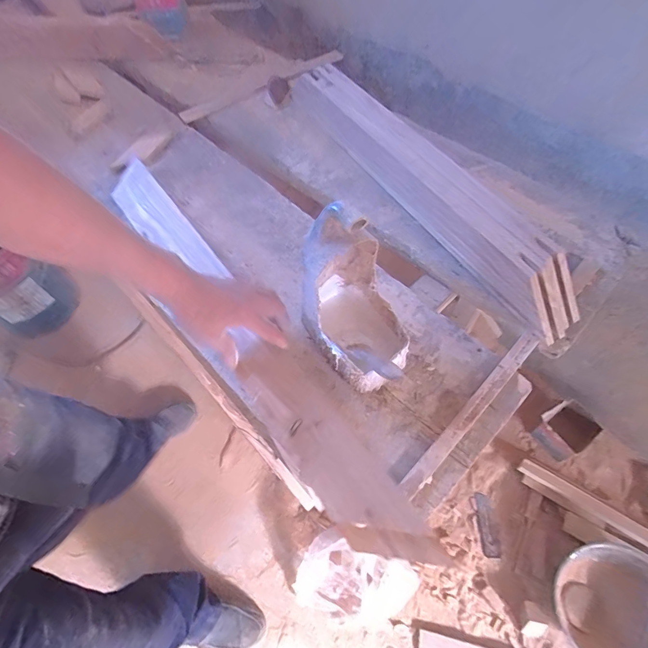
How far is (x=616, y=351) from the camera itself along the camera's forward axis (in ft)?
3.131

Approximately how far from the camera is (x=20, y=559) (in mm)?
433

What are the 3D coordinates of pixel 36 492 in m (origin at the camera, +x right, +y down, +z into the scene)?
(-0.354, 0.208, 0.474)

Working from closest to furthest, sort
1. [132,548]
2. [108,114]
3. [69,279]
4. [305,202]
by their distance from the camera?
[305,202] < [108,114] < [132,548] < [69,279]

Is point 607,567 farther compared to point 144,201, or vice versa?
point 607,567

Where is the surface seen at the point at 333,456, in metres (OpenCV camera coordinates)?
(0.011, 0.152, 0.439)

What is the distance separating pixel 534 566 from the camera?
3.215 ft

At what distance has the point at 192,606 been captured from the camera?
2.757ft

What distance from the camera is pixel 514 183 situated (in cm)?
77.6

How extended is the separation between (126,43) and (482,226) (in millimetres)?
1053

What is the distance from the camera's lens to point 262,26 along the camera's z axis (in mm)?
1418

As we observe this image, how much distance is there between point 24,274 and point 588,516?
1771mm

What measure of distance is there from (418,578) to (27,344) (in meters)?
1.427

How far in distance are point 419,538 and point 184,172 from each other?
0.778 m

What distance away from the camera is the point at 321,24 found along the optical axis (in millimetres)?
1205

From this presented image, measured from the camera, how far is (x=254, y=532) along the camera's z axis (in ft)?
3.485

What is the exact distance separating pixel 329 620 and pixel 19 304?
1.326 metres

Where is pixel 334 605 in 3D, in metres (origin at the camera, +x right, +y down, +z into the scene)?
(0.027, 0.699, 0.953)

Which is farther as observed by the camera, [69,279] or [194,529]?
[69,279]

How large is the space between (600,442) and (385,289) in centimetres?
98.5

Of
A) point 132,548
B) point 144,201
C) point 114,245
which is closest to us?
point 114,245

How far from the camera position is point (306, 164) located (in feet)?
2.655

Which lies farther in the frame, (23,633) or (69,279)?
(69,279)
